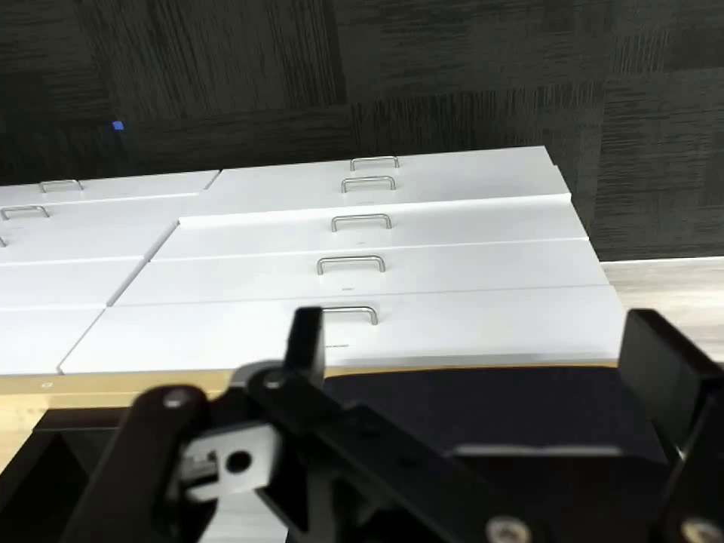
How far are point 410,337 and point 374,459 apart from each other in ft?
2.233

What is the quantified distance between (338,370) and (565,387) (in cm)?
28.1

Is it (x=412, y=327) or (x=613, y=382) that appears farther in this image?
(x=412, y=327)

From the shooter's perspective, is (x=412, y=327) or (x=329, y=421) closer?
(x=329, y=421)

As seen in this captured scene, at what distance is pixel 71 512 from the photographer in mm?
722

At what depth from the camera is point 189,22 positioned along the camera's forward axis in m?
1.504

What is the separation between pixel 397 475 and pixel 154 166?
5.949 ft

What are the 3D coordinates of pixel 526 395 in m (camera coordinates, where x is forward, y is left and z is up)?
(0.561, -0.167, -0.127)

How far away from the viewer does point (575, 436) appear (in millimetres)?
509

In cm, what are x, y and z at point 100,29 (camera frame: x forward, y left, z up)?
(153.8, 71.8, 66.5)

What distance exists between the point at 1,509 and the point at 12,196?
118.7 centimetres

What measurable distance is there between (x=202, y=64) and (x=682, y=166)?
4.506 ft

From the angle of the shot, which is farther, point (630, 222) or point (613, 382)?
point (630, 222)

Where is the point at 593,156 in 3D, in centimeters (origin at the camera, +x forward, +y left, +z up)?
(155.4, -65.6, 32.5)

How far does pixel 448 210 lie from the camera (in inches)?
45.19

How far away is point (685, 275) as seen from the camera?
158.5cm

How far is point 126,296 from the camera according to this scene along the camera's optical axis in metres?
0.959

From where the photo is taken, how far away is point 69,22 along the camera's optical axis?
5.045 ft

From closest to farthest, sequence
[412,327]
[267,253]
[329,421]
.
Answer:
[329,421]
[412,327]
[267,253]

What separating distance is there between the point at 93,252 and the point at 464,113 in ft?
3.306

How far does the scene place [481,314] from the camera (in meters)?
0.794

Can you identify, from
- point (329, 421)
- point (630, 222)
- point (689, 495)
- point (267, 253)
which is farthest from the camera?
point (630, 222)

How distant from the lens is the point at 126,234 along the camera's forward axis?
121.7cm
